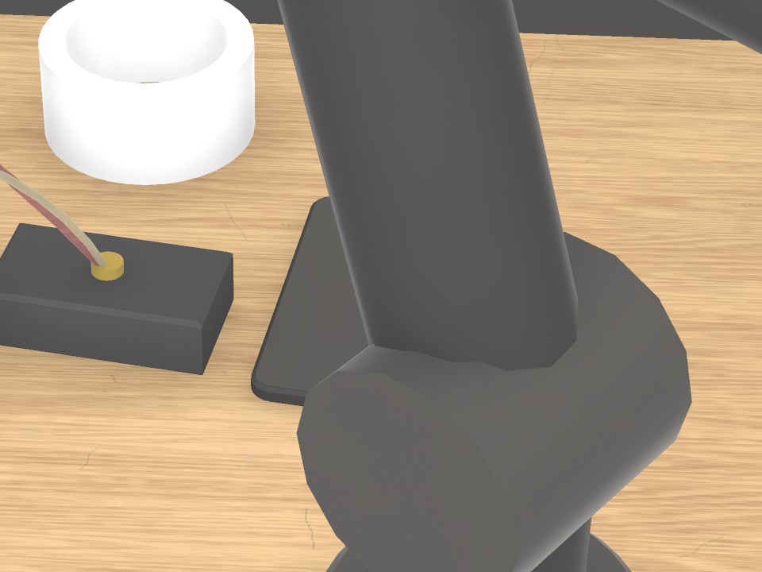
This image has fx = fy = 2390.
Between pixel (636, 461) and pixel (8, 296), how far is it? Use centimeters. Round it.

Just about 32 cm.

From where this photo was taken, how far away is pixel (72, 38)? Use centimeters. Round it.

Somewhere near 113 cm.

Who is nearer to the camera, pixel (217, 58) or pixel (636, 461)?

Pixel (636, 461) is closer to the camera.

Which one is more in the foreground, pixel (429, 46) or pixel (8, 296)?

Pixel (429, 46), by the look of it.

